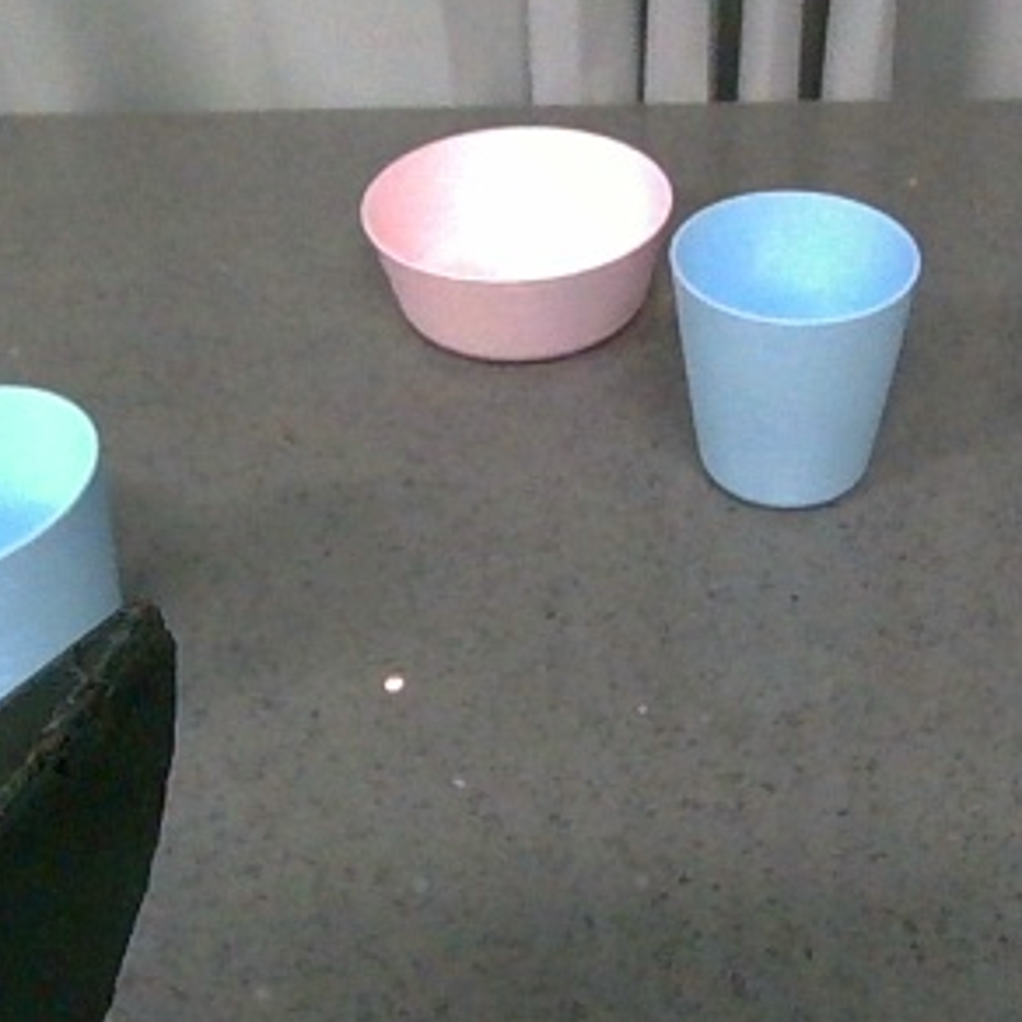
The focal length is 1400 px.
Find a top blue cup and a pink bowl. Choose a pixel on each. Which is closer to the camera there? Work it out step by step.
Top blue cup: pixel (796, 285), depth ≈ 46.8 cm
Pink bowl: pixel (516, 236), depth ≈ 59.5 cm
Comparison: 46.8 < 59.5
Closer to the camera: top blue cup
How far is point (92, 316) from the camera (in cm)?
56.2
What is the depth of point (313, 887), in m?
0.341
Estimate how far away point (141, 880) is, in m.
0.093
